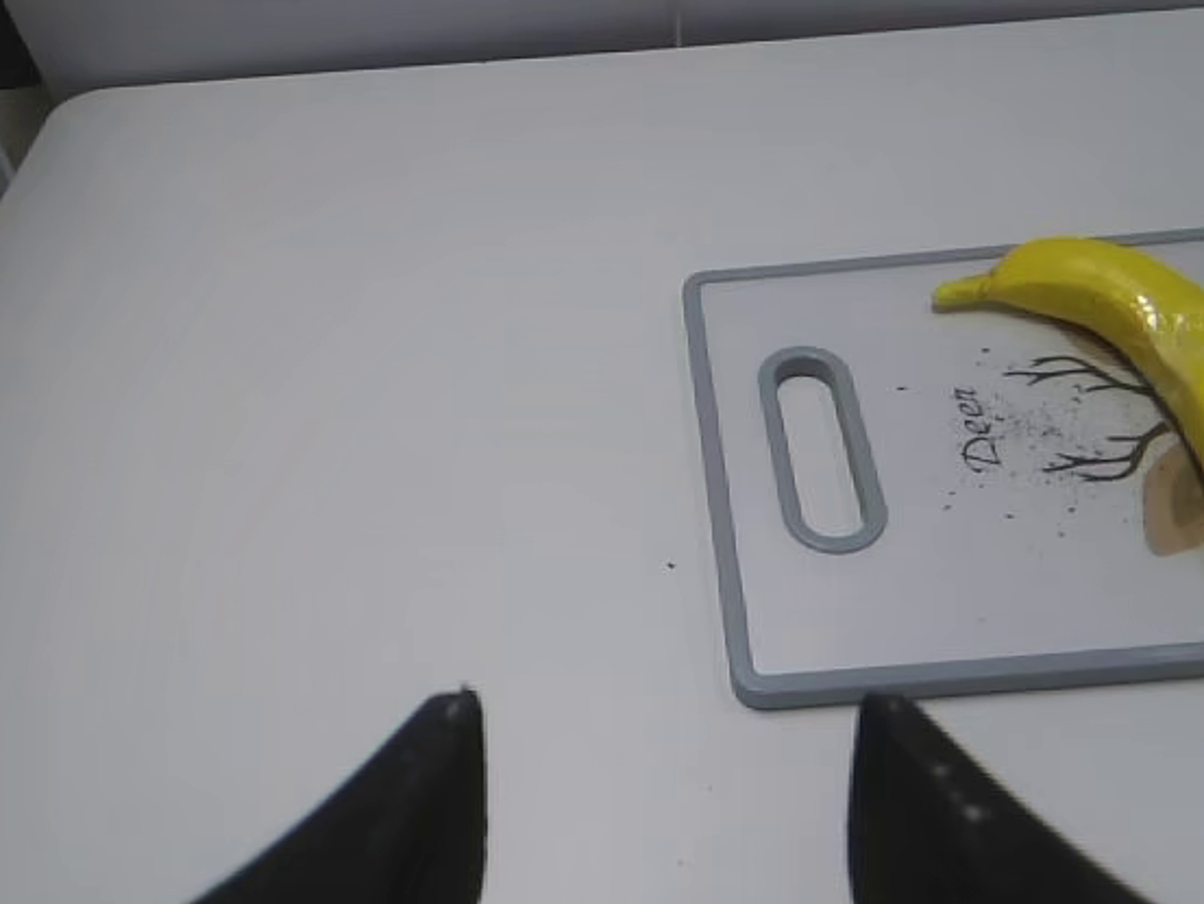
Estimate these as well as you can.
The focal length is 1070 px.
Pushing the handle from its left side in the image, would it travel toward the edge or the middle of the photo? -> the edge
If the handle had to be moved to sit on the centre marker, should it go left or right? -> left
